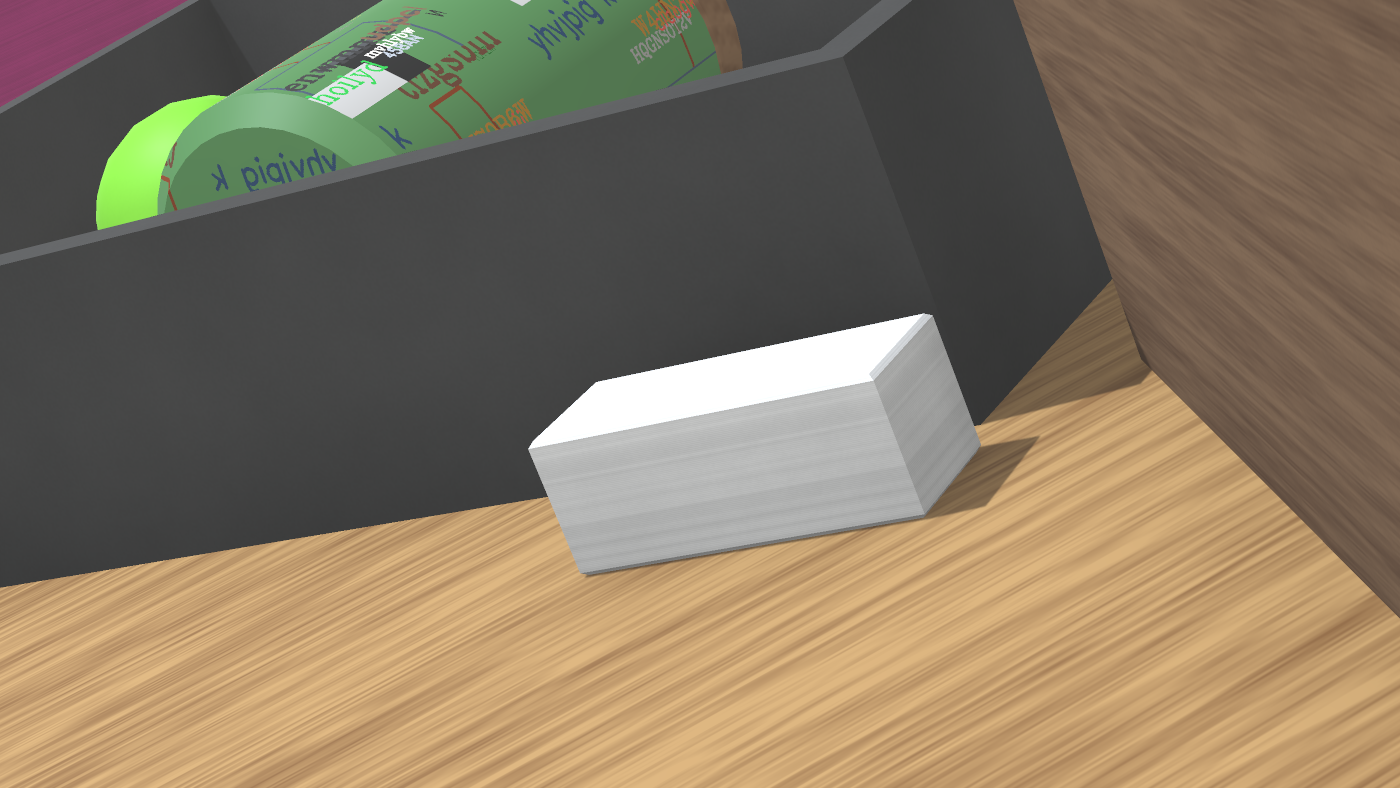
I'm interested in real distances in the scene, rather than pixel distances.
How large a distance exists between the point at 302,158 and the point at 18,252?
66 millimetres

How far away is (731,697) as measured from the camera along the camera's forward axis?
1.722ft

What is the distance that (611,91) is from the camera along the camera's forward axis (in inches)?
30.50

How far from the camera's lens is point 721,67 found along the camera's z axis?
0.825 metres

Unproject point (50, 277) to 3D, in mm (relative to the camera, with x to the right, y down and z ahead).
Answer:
(-142, -25, 701)

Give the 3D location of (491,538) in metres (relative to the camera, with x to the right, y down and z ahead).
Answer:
(-0.042, 0.029, 0.650)

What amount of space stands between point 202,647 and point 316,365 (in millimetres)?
65

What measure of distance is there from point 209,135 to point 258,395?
73mm

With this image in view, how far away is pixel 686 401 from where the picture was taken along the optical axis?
0.586 meters

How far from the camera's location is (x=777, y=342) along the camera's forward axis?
24.30 inches

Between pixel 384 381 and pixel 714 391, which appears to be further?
pixel 384 381

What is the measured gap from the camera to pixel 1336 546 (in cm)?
48.5

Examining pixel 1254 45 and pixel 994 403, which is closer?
pixel 1254 45

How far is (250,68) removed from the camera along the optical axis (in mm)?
1032

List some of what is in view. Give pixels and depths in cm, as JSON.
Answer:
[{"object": "block", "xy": [758, 447], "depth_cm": 57.6}]

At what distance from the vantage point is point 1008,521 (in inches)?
21.73

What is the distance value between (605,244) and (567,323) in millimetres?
21

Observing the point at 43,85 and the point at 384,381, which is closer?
the point at 384,381
